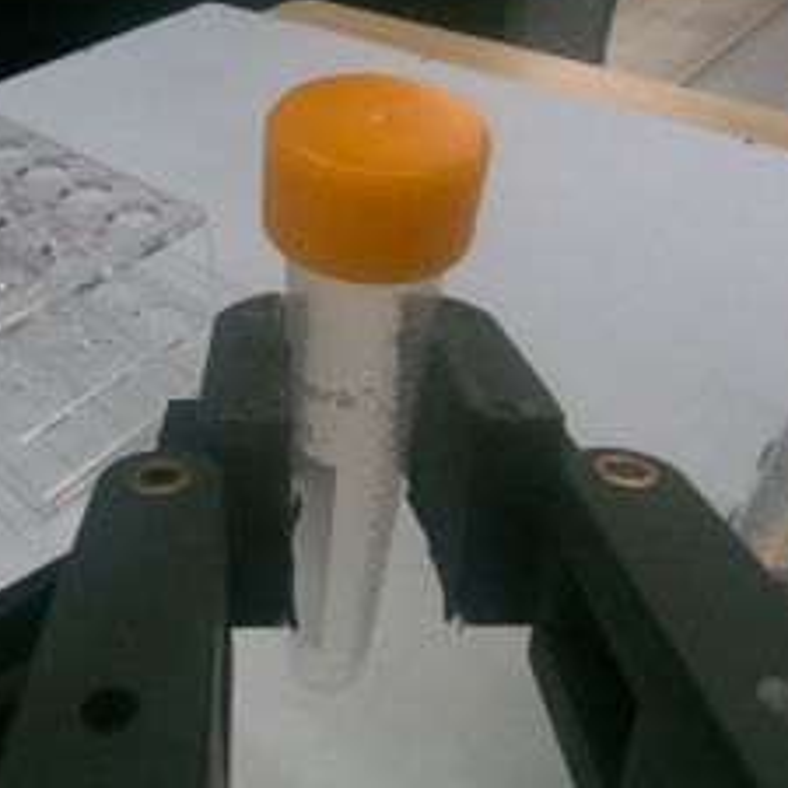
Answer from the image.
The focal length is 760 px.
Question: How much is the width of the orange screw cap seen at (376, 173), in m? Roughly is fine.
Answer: About 0.02 m, judging by the image.

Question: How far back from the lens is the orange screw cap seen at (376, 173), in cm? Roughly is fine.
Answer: About 6 cm from the camera.

